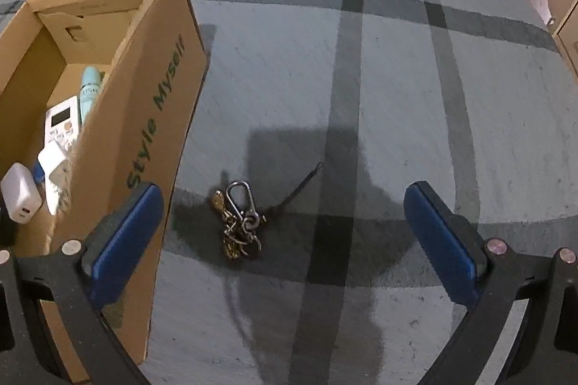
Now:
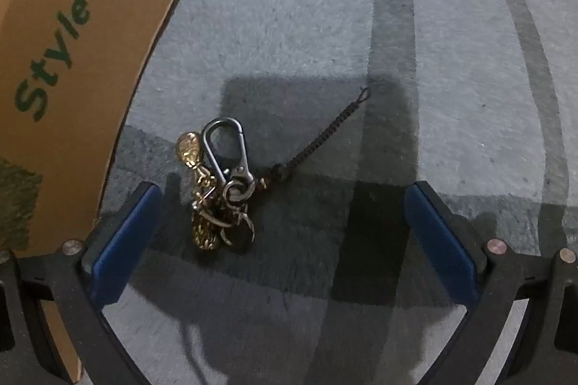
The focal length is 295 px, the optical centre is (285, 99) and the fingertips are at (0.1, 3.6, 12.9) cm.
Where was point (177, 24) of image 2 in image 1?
[199, 117]
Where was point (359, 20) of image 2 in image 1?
[321, 112]
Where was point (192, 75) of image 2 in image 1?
[214, 154]
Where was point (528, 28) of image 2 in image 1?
[455, 94]
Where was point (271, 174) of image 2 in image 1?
[268, 213]
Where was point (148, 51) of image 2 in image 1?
[184, 139]
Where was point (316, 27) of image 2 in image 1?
[292, 118]
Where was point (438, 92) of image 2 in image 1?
[373, 157]
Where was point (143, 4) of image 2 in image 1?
[180, 110]
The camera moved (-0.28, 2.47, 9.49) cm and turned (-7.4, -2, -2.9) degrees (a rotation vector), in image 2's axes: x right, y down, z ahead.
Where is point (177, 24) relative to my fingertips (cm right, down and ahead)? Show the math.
Same point in image 1: (199, 117)
Lens distortion: too large to triangulate
Estimated depth ≈ 17.0 cm
Right of the camera ≈ -6.7 cm
Down from the camera ≈ -4.7 cm
Offset = (right, down, depth) − fingertips = (-6.7, -4.7, 17.0) − (0.1, 3.6, 12.9) = (-6.8, -8.3, 4.1) cm
Is that point where the fingertips would close? no
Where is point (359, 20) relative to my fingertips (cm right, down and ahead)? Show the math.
Same point in image 1: (321, 112)
Lens distortion: small
Without the rotation = (321, 112) rotated by (7.4, 2, 2.9) degrees = (332, 76)
Shift in y = 76 − 20 = 56 px
Pixels from centre = 76 − 99 = -23 px
Depth = (focal length × move down − pixels from centre × move ahead) / shift = (295 × 2.47 − (-23) × 9.49) / 56 = (728.65 − (-218.27)) / 56 = 946.92 / 56 = 16.9 cm
Right of the camera ≈ 4.4 cm
Down from the camera ≈ -4.7 cm
Offset = (right, down, depth) − fingertips = (4.4, -4.7, 16.9) − (0.1, 3.6, 12.9) = (4.3, -8.3, 4.0) cm
Is that point where the fingertips would close? no
